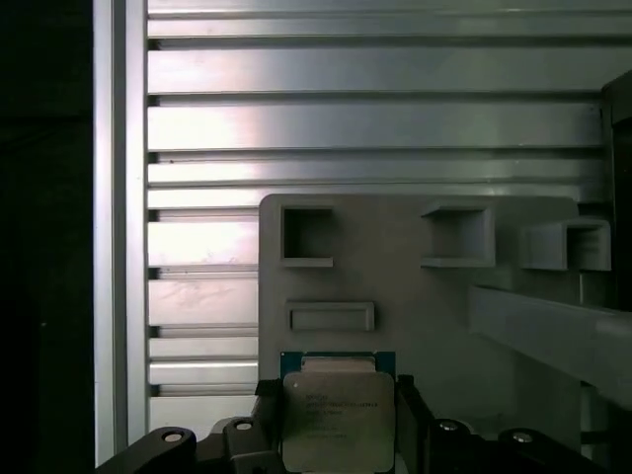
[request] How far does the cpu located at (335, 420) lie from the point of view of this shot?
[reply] 14.8 cm
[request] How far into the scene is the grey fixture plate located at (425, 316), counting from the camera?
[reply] 26.2 cm
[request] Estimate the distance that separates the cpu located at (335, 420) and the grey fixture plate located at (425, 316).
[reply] 13.3 cm
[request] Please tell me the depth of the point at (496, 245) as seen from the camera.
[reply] 26.4 cm
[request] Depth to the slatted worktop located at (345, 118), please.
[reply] 27.1 cm
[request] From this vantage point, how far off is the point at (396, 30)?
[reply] 27.3 cm
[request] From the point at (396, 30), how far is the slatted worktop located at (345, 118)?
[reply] 7.3 cm
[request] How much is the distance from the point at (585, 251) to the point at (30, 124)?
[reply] 134.7 cm
